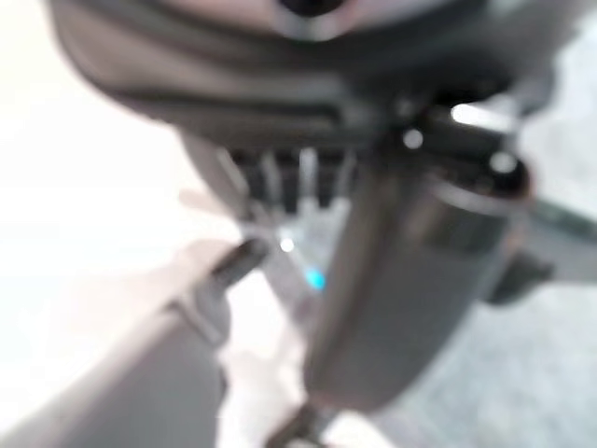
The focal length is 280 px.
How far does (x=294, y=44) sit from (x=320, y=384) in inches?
3.82

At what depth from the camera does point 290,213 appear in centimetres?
15.9

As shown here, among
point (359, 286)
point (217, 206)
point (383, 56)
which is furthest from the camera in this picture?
point (217, 206)

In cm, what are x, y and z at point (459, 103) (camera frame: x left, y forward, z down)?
(-2.9, 5.5, -2.6)

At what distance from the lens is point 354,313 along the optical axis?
73 mm

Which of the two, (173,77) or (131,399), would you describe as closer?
(173,77)

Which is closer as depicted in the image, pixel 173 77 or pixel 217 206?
pixel 173 77

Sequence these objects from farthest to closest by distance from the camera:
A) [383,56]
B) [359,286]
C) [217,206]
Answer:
1. [217,206]
2. [359,286]
3. [383,56]

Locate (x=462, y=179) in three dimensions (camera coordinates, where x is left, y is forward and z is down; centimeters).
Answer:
(-2.8, 5.3, -1.0)

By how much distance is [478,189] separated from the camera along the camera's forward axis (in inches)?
2.11

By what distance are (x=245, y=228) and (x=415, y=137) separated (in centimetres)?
54.0

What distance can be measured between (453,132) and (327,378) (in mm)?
81

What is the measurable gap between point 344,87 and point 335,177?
81mm

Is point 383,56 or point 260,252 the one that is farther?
point 260,252

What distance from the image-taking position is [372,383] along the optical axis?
3.45 inches

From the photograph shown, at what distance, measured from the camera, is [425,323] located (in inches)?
2.58

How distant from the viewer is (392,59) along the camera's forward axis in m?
0.05

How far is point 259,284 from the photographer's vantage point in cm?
55.7

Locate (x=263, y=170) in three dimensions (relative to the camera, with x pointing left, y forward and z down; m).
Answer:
(0.020, 0.117, -0.027)

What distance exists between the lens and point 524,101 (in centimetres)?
6.3

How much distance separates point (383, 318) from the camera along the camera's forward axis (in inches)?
2.75

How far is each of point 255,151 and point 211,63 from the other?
1.46 inches

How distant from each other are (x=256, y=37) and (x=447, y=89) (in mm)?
35
